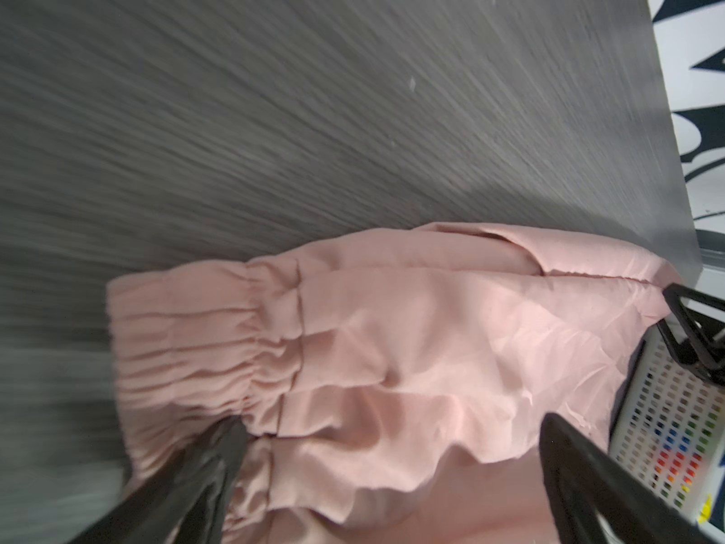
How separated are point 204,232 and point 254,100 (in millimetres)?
37

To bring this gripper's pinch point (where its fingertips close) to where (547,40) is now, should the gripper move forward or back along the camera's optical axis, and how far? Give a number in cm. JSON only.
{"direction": "forward", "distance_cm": 4.7}

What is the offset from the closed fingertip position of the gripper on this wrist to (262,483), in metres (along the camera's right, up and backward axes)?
(-0.040, -0.018, -0.011)

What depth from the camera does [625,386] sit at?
0.43 metres

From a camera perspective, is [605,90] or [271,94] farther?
[605,90]

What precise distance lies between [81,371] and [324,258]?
6.8 centimetres

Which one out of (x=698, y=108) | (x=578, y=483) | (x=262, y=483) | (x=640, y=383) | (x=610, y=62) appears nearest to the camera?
(x=578, y=483)

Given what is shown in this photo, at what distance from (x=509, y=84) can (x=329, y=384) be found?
147 mm

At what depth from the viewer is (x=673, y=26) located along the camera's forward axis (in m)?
0.22

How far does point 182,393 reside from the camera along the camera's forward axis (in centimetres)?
8.8

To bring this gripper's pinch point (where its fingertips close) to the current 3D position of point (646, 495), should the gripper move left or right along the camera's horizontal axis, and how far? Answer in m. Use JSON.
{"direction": "right", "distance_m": 0.052}

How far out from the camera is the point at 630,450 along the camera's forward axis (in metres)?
0.42

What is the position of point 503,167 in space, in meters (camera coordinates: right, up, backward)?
(0.073, 0.050, -0.150)

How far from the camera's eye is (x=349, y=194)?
4.31 inches

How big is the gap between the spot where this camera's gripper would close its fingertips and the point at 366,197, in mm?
76

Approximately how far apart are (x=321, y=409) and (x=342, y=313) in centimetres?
3.5

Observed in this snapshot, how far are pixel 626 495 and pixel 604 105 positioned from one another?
227 millimetres

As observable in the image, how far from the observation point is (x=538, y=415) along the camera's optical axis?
242mm

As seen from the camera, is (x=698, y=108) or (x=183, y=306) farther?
(x=698, y=108)

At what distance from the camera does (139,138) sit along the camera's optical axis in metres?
0.08

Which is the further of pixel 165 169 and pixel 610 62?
pixel 610 62

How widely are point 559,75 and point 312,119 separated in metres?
0.15

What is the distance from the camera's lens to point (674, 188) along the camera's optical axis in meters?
0.33

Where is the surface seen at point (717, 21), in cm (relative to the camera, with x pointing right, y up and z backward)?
(27.3, 17.9, -20.4)

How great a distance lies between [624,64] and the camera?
0.634 feet

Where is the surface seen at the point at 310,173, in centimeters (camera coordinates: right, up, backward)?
(-1.6, 3.0, -10.0)

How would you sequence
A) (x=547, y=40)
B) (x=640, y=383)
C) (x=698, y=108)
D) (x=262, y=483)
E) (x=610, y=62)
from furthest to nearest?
1. (x=640, y=383)
2. (x=698, y=108)
3. (x=610, y=62)
4. (x=547, y=40)
5. (x=262, y=483)
